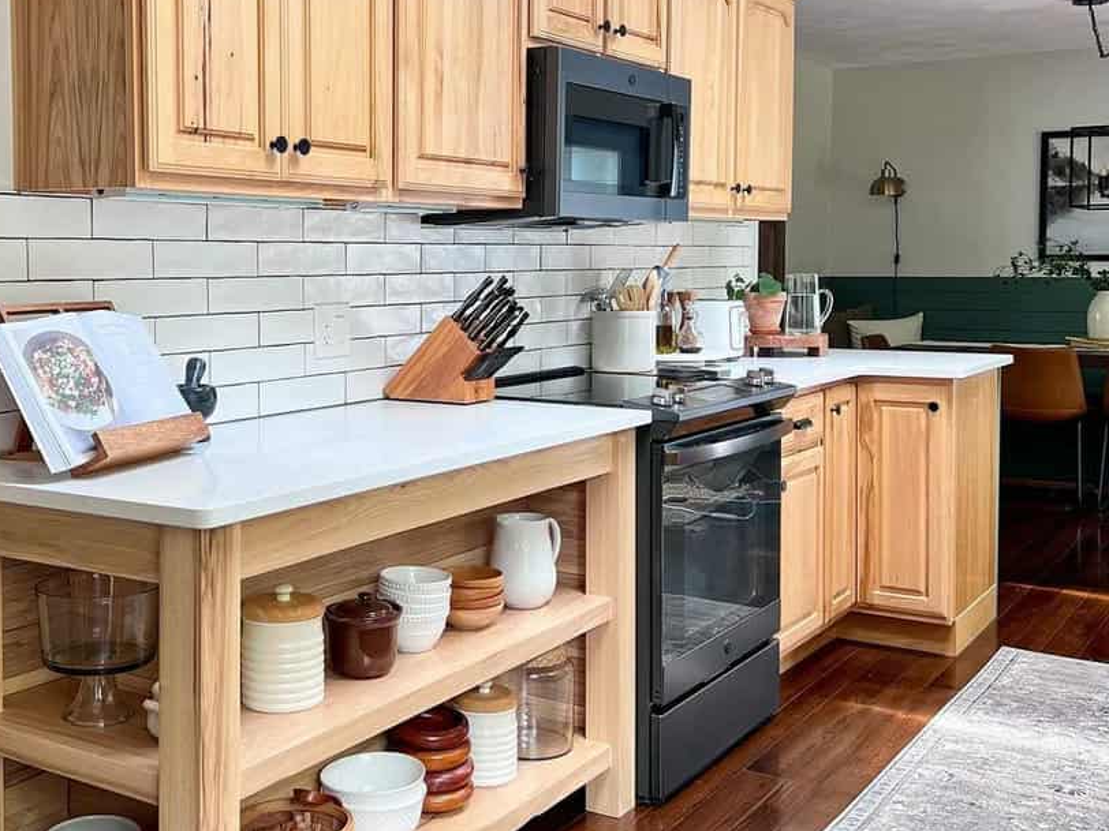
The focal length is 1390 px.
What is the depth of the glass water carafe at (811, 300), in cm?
502.7
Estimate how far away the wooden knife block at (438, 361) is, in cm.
334.4
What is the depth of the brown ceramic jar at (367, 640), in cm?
250.2
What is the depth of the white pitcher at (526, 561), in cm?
302.0
